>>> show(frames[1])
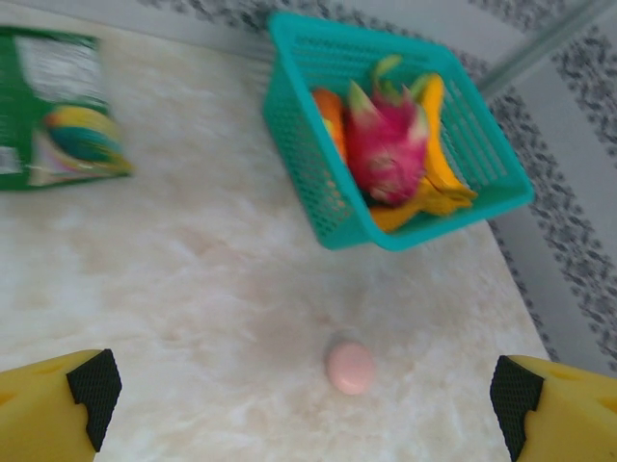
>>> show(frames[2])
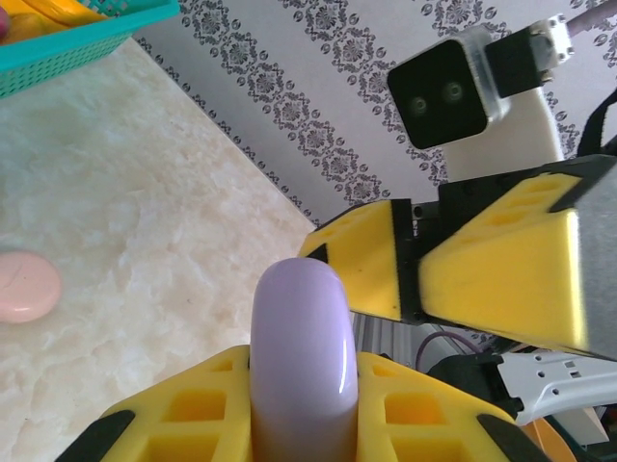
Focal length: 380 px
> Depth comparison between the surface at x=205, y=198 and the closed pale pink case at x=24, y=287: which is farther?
Between the surface at x=205, y=198 and the closed pale pink case at x=24, y=287, the greater distance from the camera belongs to the surface at x=205, y=198.
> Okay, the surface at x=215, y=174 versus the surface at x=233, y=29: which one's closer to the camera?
Between the surface at x=233, y=29 and the surface at x=215, y=174, the nearer to the camera turns out to be the surface at x=215, y=174.
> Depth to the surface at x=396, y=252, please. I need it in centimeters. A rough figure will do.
In camera coordinates, the surface at x=396, y=252 has a depth of 18 cm.
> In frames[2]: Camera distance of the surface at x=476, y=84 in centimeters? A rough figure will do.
The photo places the surface at x=476, y=84 at a depth of 15 cm.
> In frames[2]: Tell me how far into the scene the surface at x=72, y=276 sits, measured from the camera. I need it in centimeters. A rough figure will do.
The distance between the lens and the surface at x=72, y=276 is 29 cm.
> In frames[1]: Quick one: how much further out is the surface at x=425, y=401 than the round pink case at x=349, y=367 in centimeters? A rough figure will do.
Taking the round pink case at x=349, y=367 as the reference, the surface at x=425, y=401 is farther away by 6 cm.
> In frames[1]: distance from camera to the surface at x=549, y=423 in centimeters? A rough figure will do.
Seen from the camera, the surface at x=549, y=423 lies at a depth of 7 cm.
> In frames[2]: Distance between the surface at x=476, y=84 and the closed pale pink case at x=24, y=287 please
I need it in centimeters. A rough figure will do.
As the crow flies, the surface at x=476, y=84 to the closed pale pink case at x=24, y=287 is 28 cm.
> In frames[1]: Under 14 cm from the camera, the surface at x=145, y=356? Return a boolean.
false
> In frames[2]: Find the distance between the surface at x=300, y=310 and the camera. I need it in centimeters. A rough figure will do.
The surface at x=300, y=310 appears at a camera distance of 7 cm.
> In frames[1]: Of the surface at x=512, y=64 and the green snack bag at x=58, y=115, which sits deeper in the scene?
Of the two, the surface at x=512, y=64 and the green snack bag at x=58, y=115, the farther is the surface at x=512, y=64.
